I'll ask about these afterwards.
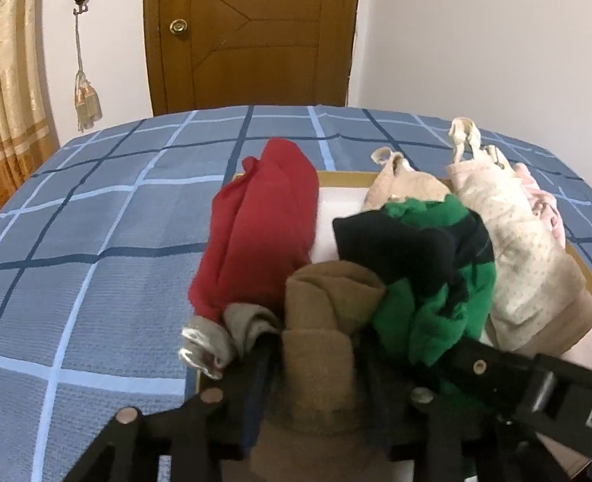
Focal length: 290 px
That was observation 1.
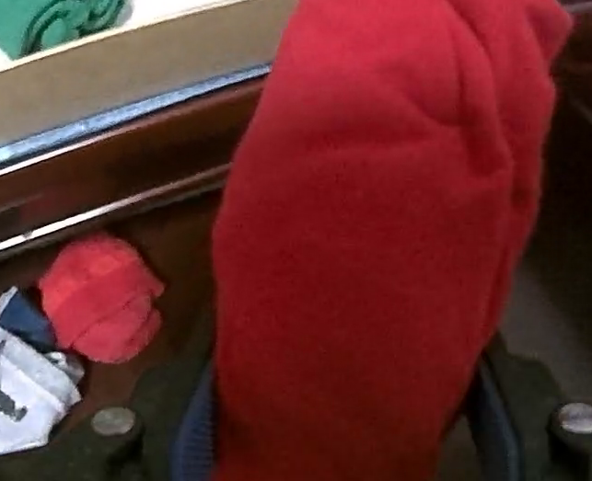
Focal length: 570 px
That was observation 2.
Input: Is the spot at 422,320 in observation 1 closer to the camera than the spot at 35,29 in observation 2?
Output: Yes.
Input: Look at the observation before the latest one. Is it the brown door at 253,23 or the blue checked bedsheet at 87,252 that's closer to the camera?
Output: The blue checked bedsheet.
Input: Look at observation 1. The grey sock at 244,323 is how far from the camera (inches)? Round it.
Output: 4 in.
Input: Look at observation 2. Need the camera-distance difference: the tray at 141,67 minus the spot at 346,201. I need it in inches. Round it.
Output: 3 in.
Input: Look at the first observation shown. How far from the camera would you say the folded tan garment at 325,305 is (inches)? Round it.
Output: 4 in.
